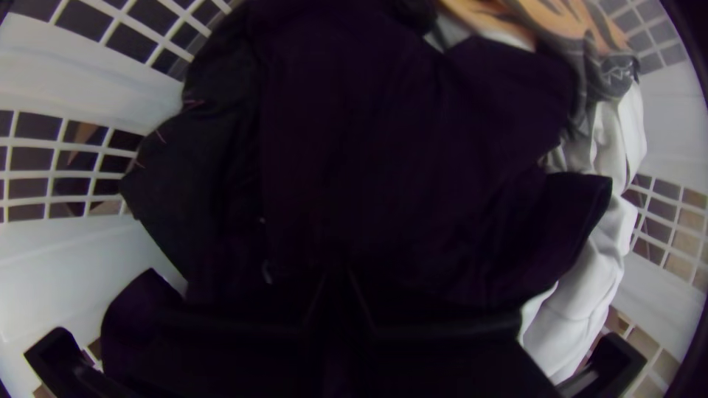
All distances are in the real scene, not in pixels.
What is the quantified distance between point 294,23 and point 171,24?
0.254 feet

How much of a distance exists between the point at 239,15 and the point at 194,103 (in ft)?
0.211

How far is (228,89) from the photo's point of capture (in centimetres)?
13.1

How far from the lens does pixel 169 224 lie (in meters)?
0.144

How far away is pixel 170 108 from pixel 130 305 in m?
0.148

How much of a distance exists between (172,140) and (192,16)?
83mm

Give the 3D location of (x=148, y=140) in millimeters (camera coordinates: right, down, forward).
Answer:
(-132, -45, 139)

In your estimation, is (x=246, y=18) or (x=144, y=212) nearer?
(x=246, y=18)

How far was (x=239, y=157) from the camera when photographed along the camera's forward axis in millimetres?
147

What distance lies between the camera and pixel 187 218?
0.143 meters

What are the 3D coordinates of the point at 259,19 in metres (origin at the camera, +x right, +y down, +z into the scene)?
(-0.045, -0.109, 0.116)

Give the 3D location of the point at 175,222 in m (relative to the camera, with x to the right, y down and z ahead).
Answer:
(-0.106, 0.012, 0.143)

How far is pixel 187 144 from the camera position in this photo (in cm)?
13.7

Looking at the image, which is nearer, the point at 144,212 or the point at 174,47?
the point at 174,47

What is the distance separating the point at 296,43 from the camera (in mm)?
122

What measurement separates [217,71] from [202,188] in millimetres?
74

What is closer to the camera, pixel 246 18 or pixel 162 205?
pixel 246 18

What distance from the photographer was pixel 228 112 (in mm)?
136

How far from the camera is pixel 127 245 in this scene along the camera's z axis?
0.531 feet

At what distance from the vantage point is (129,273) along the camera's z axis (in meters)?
0.152
